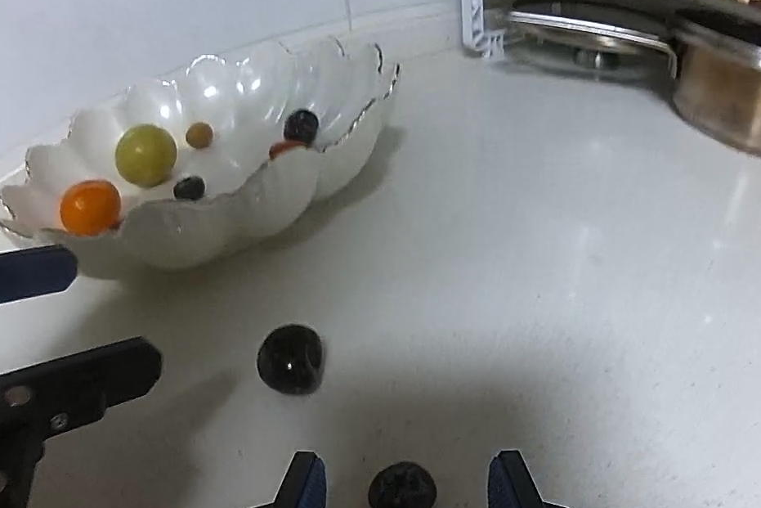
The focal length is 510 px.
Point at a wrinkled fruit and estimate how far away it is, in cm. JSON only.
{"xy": [401, 491], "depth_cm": 15.9}
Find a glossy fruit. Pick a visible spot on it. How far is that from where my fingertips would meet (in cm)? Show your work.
Where the fingertips would meet: at (410, 467), depth ~ 12.9 cm
Glossy fruit: at (291, 360), depth ~ 19.4 cm
Forward = object depth - fingertip depth = 19.4 - 12.9 = 6.5 cm
Right of the fingertips ~ -4.6 cm
Down from the fingertips ~ -2.4 cm
Straight-line distance = sqrt(forward**2 + right**2 + down**2) = sqrt(6.5**2 + (-4.6)**2 + (-2.4)**2) = 8.3 cm
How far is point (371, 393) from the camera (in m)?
0.203
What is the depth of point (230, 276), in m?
0.266
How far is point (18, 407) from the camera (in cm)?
8.9
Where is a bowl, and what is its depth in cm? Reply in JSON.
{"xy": [269, 192], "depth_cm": 22.1}
